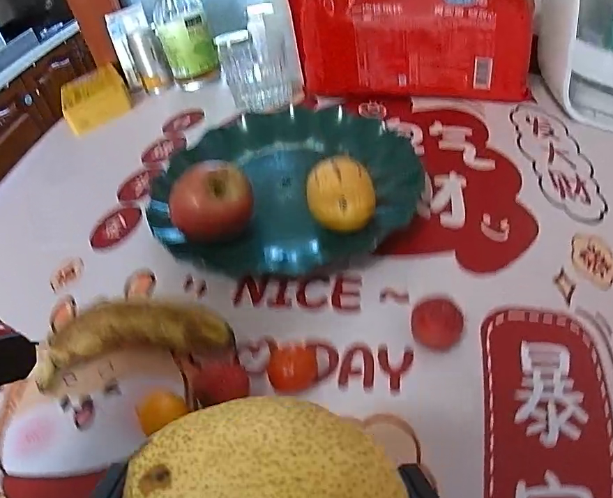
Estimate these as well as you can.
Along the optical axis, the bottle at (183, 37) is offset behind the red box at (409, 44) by 100 mm.
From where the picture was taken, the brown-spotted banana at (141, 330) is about 263 mm away.
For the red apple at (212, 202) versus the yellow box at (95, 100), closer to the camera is the red apple.
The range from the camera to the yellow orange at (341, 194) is 306 mm.
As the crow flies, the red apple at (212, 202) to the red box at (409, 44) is 313 mm.
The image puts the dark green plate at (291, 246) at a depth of 327 mm.
